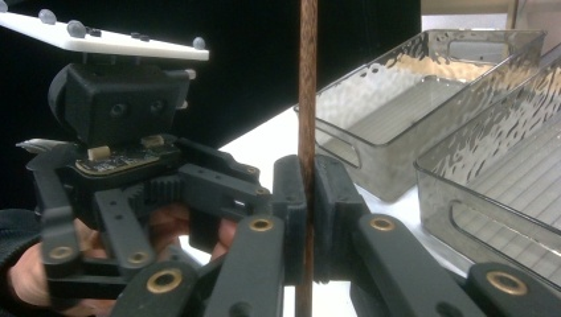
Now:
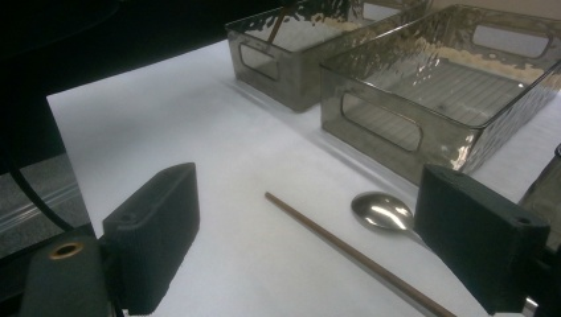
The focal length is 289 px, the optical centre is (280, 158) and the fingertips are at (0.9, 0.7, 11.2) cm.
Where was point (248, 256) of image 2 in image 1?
out of view
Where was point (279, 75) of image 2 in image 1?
[361, 163]
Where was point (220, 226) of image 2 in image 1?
out of view
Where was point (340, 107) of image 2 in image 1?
[449, 216]
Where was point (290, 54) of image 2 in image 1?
[373, 147]
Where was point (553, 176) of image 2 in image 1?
out of view
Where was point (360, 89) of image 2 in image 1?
[475, 201]
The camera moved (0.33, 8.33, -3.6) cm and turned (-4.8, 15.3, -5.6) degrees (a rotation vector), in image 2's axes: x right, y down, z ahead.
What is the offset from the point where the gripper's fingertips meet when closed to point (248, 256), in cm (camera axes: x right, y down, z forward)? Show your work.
Match in image 1: out of view, so can't triangulate
Estimated depth ≈ 21.7 cm
Right of the camera = (x − centre x) × depth ÷ focal length = (248 − 280) × 21.7 ÷ 289 = -2.4 cm
Down from the camera = (y − centre y) × depth ÷ focal length = (256 − 158) × 21.7 ÷ 289 = 7.4 cm
From the fingertips = (right, down, depth) − fingertips = (-2.4, 7.4, 21.7) − (0.9, 0.7, 11.2) = (-3.3, 6.7, 10.5) cm
Would closing now pinch that exact spot? no
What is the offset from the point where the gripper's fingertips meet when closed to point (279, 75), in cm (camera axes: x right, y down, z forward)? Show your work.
Match in image 1: (361, 163)
Lens distortion: small
Corrected for the turn = (361, 163) rotated by (4.8, -15.3, 5.6) degrees = (282, 143)
Shift in y = 143 − 75 = 68 px
Pixels from centre = 143 − 158 = -15 px
Depth = (focal length × move down − pixels from centre × move ahead) ÷ shift = (289 × 8.33 − (-15) × (-3.6)) ÷ 68 = (2407.37 − 54) ÷ 68 = 2353.37 ÷ 68 = 34.6 cm
Right of the camera = (x − centre x) × depth ÷ focal length = (279 − 280) × 34.6 ÷ 289 = -0.1 cm
Down from the camera = (y − centre y) × depth ÷ focal length = (75 − 158) × 34.6 ÷ 289 = -9.9 cm
From the fingertips = (right, down, depth) − fingertips = (-0.1, -9.9, 34.6) − (0.9, 0.7, 11.2) = (-1.0, -10.6, 23.4) cm
Would closing now pinch that exact spot? no
